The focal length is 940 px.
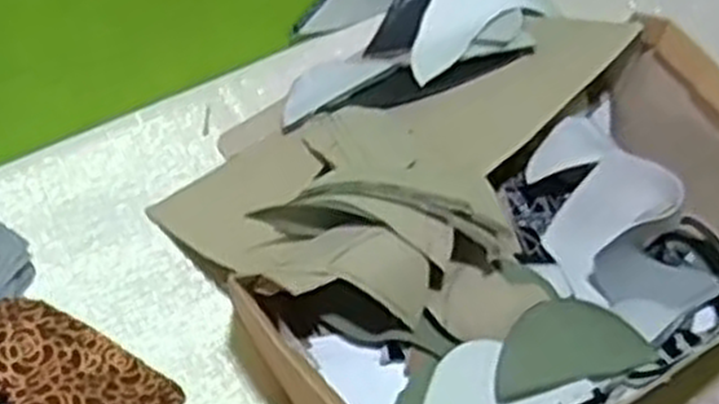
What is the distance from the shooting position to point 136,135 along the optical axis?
0.706 meters

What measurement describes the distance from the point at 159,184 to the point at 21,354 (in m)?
0.172

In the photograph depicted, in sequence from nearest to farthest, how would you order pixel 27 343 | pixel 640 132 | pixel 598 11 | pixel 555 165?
pixel 27 343
pixel 555 165
pixel 640 132
pixel 598 11

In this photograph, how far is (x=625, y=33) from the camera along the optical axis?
2.142 feet

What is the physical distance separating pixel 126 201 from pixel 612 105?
36.1 cm

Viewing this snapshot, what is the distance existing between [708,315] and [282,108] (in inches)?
12.97

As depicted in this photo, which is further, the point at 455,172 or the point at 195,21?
the point at 195,21

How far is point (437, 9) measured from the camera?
2.489ft

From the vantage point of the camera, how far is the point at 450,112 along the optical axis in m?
0.656

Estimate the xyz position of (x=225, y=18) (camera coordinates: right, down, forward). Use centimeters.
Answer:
(-10.3, -14.0, 72.3)

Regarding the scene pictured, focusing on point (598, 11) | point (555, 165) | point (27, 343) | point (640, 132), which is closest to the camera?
point (27, 343)

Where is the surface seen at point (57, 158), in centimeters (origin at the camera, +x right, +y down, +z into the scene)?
(-22.4, -3.2, 68.7)

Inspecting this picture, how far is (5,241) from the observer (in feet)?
2.009

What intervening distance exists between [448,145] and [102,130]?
0.868 feet

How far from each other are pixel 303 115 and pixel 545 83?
0.175 m

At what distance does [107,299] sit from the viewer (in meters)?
0.618

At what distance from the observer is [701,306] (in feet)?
2.015

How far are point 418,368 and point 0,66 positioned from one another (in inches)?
13.52

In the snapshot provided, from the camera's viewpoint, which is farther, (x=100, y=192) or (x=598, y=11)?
(x=598, y=11)

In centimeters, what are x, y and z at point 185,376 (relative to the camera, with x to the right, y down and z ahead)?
(-11.0, 11.0, 58.5)

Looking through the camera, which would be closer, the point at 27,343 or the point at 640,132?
the point at 27,343

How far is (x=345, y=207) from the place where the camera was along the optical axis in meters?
0.564

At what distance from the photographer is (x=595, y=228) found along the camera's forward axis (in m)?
0.623
